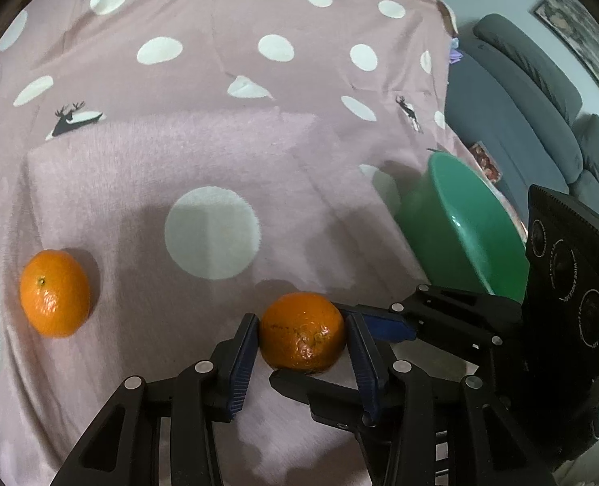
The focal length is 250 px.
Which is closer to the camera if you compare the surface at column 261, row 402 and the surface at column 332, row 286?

the surface at column 261, row 402

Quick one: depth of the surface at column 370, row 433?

approximately 67 mm

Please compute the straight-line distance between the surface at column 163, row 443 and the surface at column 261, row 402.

approximately 65 mm

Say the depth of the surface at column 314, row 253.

approximately 180 mm

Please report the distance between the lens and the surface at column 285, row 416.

approximately 121 mm

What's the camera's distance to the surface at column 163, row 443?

approximately 85 mm

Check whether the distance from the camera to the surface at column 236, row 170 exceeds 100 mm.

yes

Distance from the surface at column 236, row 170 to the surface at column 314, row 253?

approximately 91 mm

